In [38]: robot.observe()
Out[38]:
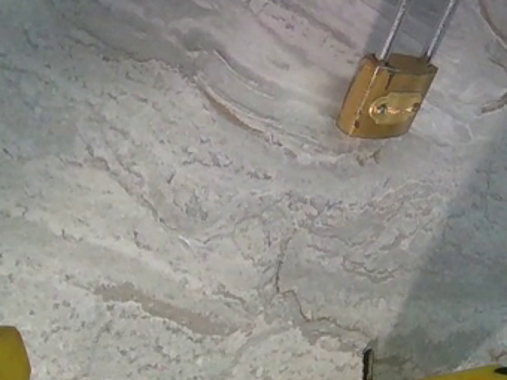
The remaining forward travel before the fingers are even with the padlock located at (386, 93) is 4.0 inches.
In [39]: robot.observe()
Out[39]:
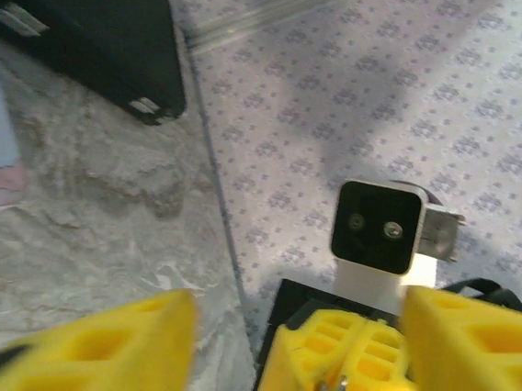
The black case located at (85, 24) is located 13.4 inches from the end effector's fingertips.
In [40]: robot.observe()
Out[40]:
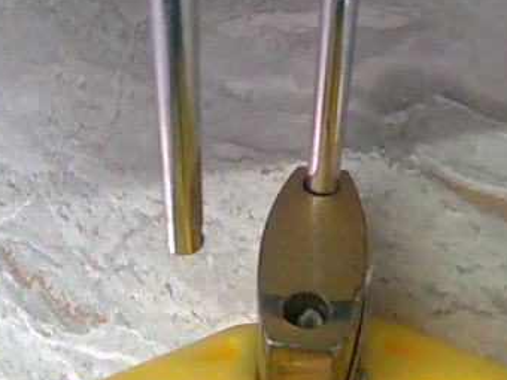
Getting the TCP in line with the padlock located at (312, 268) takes 0.1 inches to the right and 1.0 inches up.
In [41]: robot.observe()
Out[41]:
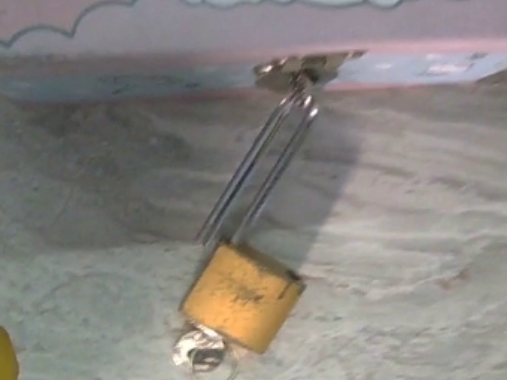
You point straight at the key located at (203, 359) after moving 1.1 inches to the left and 2.8 inches down.
